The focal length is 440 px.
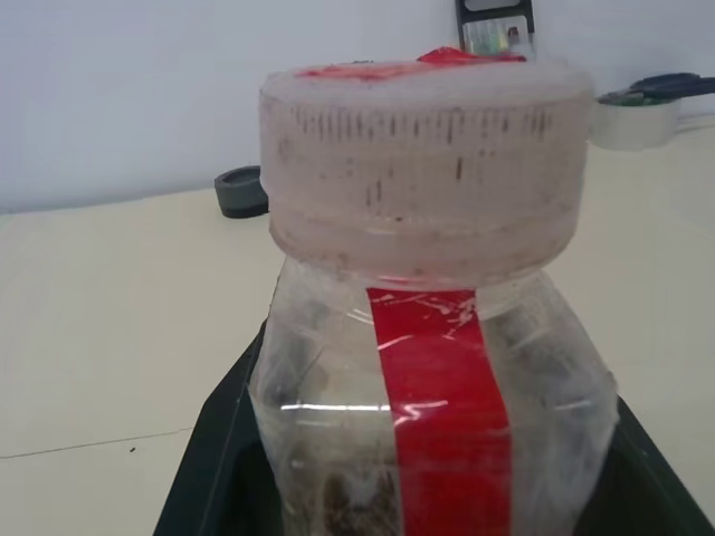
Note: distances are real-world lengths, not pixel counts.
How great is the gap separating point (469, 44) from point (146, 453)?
0.48 metres

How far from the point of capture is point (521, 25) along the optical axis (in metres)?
0.47

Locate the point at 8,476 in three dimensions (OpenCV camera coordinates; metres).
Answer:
(-0.162, 0.095, 0.200)

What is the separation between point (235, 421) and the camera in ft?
0.21

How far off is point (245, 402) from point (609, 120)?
54.9 centimetres

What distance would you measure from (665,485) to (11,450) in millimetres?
269

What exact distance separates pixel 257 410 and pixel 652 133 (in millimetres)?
553

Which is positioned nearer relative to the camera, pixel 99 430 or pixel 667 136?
pixel 99 430

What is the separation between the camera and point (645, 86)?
49.9 cm

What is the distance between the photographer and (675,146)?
0.47m

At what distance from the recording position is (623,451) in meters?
0.07

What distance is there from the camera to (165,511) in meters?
0.06

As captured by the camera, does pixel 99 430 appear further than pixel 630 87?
No

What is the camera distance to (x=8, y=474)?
20.2cm

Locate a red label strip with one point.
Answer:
(438, 390)

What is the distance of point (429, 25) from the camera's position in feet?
1.60

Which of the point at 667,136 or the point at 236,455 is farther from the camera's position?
the point at 667,136

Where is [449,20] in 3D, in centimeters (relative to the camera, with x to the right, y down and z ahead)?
(10.1, -27.8, 48.5)
